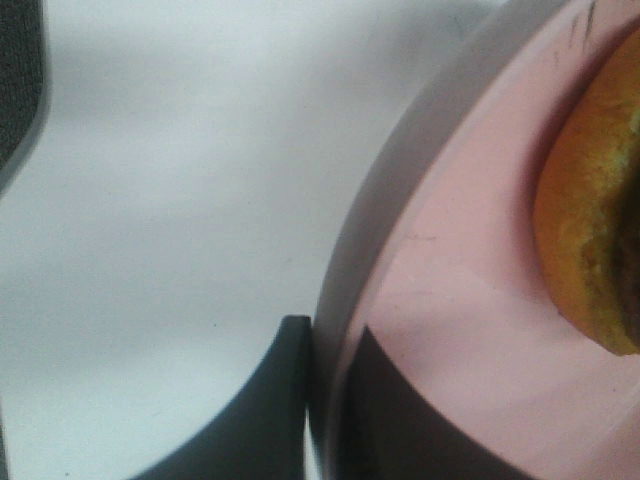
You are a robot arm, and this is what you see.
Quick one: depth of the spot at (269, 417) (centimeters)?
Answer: 7.4 cm.
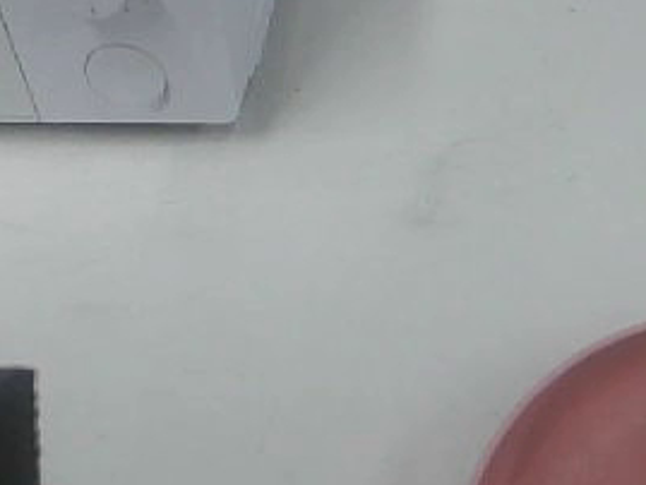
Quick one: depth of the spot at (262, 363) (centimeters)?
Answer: 47.5 cm.
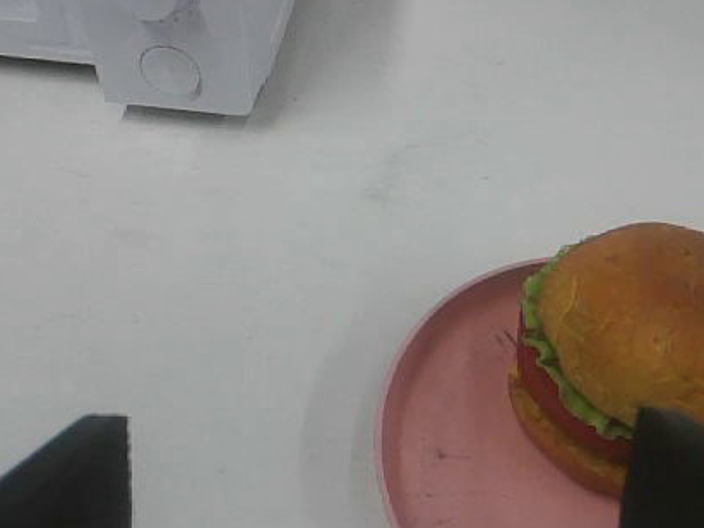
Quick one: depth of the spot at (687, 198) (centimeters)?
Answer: 50.7 cm.
